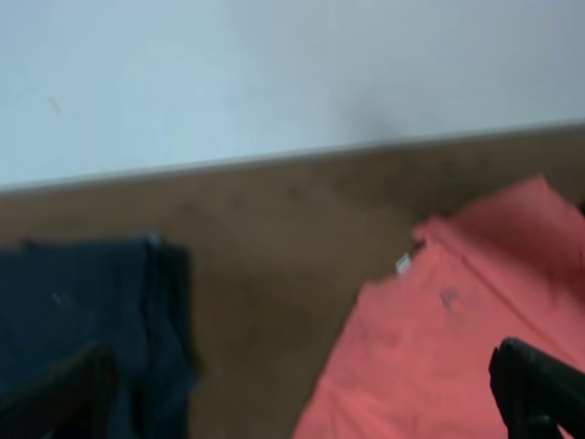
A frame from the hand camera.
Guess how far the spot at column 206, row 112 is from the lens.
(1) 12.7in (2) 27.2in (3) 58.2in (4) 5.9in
2
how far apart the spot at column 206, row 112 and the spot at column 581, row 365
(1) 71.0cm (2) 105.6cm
1
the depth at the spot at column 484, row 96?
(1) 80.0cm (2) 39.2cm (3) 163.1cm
1
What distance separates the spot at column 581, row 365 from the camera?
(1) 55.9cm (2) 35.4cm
1
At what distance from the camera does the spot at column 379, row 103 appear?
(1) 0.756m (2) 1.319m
1
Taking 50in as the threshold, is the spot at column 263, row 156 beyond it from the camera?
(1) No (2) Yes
1
